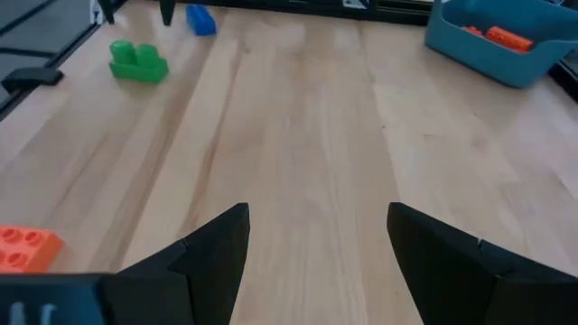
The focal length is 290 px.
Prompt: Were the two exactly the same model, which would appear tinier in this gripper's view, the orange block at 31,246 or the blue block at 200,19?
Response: the blue block

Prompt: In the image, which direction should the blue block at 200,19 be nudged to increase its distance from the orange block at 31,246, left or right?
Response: right

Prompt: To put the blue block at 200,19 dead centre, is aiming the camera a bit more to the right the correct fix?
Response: no

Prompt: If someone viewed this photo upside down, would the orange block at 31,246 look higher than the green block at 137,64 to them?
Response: yes

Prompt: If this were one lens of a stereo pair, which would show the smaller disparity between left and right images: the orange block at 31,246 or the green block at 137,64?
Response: the green block

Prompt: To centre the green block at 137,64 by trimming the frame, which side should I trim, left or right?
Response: right

